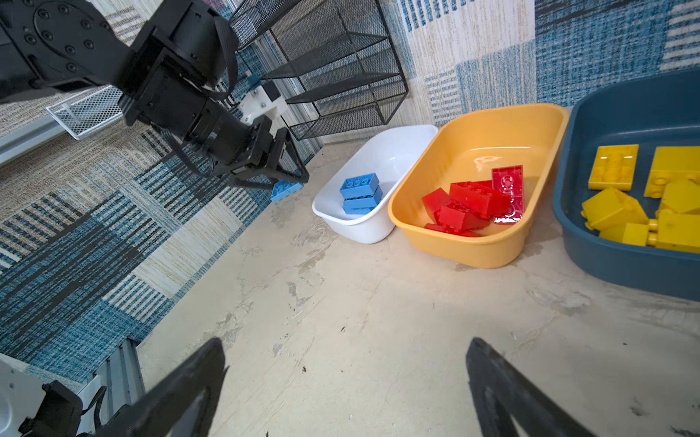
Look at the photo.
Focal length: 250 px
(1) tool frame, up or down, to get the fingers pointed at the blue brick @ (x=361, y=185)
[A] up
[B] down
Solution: B
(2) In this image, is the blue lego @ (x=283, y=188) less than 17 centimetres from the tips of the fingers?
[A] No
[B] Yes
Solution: A
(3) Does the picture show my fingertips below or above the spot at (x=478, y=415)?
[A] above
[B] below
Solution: A
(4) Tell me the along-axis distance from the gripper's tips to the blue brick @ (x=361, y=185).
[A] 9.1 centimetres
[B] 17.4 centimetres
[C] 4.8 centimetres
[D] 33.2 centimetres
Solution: D
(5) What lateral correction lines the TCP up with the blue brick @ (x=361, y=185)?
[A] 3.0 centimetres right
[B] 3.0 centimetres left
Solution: A
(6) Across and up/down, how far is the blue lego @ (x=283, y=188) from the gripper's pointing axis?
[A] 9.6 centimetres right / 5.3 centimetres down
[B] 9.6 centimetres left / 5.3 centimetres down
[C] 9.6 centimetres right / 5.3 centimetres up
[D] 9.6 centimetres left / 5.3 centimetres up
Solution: B
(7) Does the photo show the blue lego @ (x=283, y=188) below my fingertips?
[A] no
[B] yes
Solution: A
